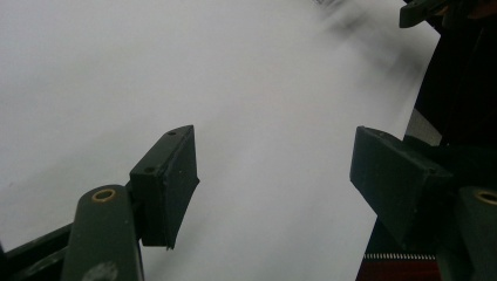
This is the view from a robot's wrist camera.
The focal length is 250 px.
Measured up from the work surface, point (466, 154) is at 2.3 cm.
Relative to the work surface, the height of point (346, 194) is 0.0 cm.
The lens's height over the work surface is 15.2 cm.
